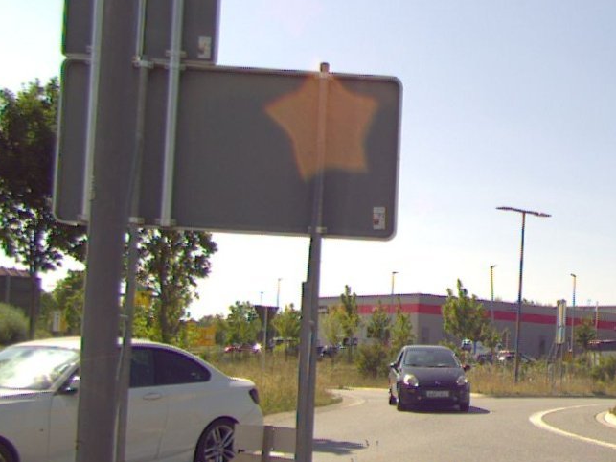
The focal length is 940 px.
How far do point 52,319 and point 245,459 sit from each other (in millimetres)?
78010

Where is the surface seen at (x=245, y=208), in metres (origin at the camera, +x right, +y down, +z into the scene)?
(-0.33, -0.12, 5.50)

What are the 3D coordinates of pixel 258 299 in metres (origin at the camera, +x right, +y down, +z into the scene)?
(-1.59, 2.24, 32.89)

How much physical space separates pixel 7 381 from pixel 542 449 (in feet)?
20.8

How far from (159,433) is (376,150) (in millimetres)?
4996

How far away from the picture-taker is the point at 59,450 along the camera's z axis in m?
3.82

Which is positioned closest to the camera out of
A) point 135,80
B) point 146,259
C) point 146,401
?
point 135,80

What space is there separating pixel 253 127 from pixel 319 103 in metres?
0.39

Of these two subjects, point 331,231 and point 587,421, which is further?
point 587,421

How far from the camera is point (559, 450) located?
38.3 feet

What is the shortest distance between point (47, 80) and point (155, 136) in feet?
2.26

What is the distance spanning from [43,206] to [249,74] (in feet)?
4.39

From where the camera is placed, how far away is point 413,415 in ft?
56.6

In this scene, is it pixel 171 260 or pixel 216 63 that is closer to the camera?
pixel 216 63

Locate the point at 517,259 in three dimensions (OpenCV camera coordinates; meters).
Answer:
(8.15, 0.98, 36.12)

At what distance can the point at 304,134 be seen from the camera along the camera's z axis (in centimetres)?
551

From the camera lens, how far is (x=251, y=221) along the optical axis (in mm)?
5530

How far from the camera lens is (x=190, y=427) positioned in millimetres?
9833

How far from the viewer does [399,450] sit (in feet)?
38.7

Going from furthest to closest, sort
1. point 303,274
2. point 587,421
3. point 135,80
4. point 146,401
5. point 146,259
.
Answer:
1. point 146,259
2. point 587,421
3. point 146,401
4. point 135,80
5. point 303,274

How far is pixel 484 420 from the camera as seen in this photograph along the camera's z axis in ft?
53.2

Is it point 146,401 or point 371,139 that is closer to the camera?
point 371,139

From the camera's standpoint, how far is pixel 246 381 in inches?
417
